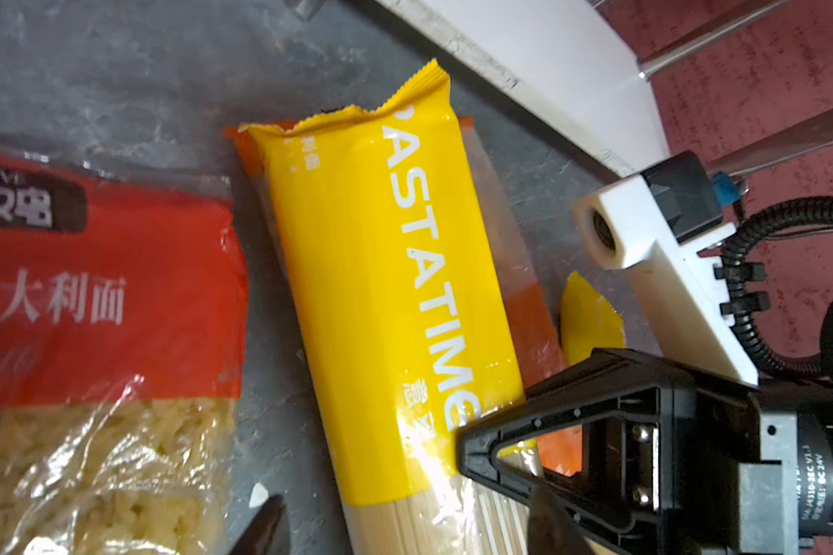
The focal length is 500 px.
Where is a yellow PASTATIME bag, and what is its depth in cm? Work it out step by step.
Pixel: (412, 361)
Edges: (298, 312), (491, 260)
Size in pixels = √((491 - 298)² + (312 - 260)²) = 200 px
Physical size ≈ 8.1 cm
Depth = focal length · physical size / size in pixels = 500 · 8.1 / 200 = 20.2 cm
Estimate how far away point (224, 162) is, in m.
0.250
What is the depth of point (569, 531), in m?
0.080
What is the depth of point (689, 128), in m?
0.700
